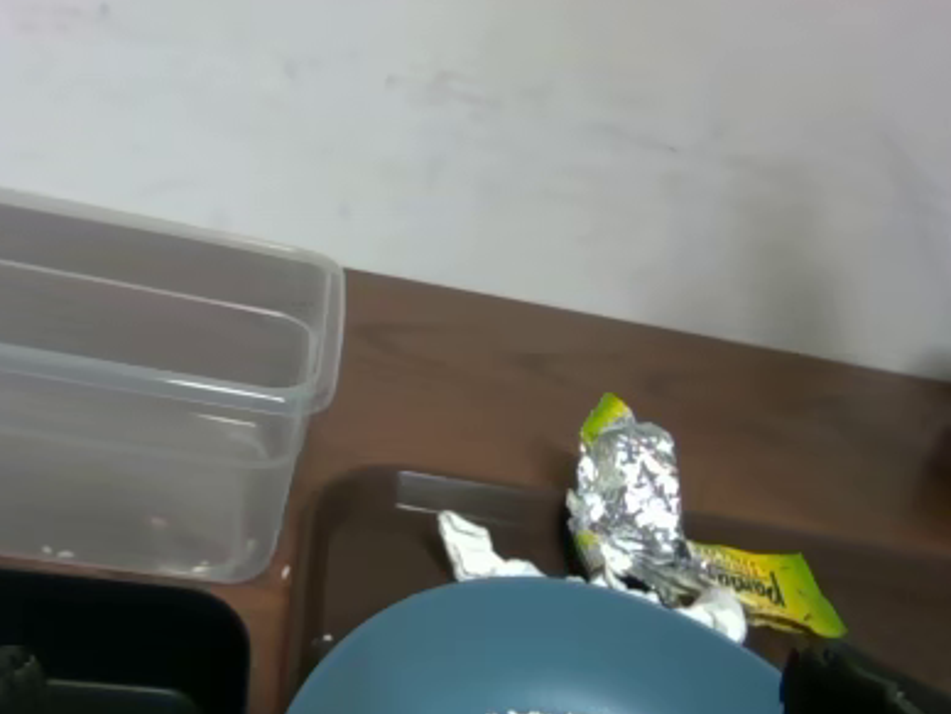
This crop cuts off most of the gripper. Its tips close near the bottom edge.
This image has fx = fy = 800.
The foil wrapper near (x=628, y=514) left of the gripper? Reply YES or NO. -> NO.
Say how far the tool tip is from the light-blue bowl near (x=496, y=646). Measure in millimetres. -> 200 mm.
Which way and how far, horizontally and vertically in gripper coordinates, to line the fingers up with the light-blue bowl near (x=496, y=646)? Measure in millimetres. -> Right: 30 mm, then down: 132 mm.
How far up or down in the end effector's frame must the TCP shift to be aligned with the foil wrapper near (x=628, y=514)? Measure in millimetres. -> Down: 133 mm.
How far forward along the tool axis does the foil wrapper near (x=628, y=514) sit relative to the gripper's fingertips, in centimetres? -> 23.4 cm.
